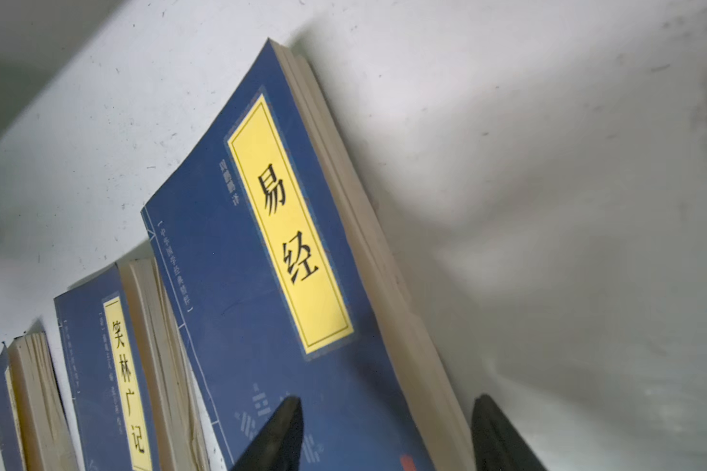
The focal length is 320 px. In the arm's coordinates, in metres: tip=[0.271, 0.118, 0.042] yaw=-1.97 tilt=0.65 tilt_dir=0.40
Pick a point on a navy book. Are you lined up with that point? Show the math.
Navy book: pixel (279, 329)
Where the gripper would land if lowered vertically: (394, 401)
Gap right in the picture ≈ -0.058 m
Gap up in the picture ≈ 0.010 m
Picture right, in the arm's axes = (cos(yaw), sin(yaw)) = (cos(-1.97), sin(-1.97)) = (-0.389, -0.921)
Picture up, in the arm's axes = (-sin(yaw), cos(yaw)) = (0.921, -0.389)
Move = gap right × picture right + gap up × picture up = -0.058 × (-0.389, -0.921) + 0.010 × (0.921, -0.389) = (0.032, 0.050) m
Goal = tip + move = (0.271, 0.118) + (0.032, 0.050) = (0.303, 0.168) m
Distance to move = √(0.032² + 0.050²) = 0.059 m
Lined up (within 0.02 m)? 0.059 ≥ 0.02, so no
